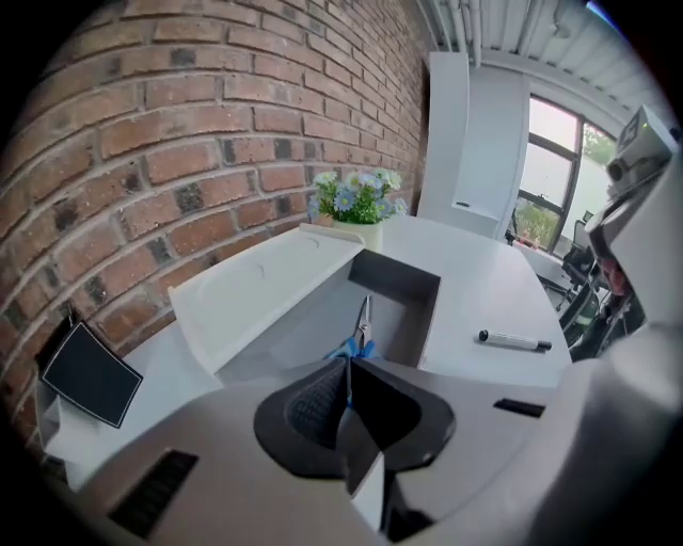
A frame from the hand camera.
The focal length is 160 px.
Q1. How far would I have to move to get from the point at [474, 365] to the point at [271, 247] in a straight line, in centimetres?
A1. 32.0 cm.

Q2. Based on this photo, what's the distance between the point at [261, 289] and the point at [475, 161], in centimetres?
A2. 241.6 cm.

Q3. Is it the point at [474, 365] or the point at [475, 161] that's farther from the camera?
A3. The point at [475, 161].

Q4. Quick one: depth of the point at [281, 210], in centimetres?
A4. 32.5 cm.

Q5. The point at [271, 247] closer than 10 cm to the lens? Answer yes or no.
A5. No.

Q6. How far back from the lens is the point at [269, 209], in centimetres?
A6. 30.2 cm.

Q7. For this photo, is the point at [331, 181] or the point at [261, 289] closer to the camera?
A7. The point at [261, 289].

